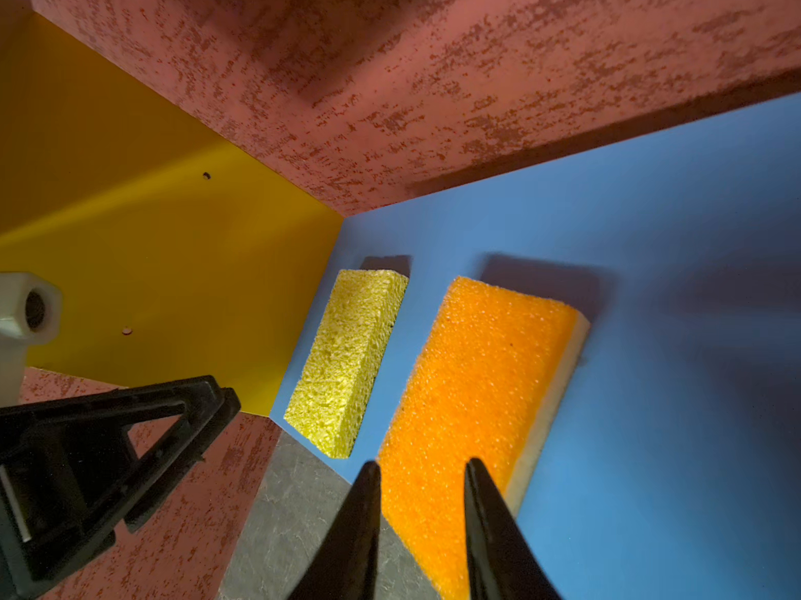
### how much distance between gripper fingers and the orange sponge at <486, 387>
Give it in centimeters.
6.4 centimeters.

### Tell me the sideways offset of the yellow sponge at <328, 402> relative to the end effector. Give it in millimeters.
Left by 62 millimeters.

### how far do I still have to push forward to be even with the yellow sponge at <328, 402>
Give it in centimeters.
11.7 centimeters.

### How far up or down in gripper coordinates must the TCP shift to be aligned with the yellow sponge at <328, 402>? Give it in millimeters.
Down by 86 millimeters.

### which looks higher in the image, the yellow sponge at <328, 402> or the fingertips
The yellow sponge at <328, 402>.

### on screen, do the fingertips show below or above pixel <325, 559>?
Above.

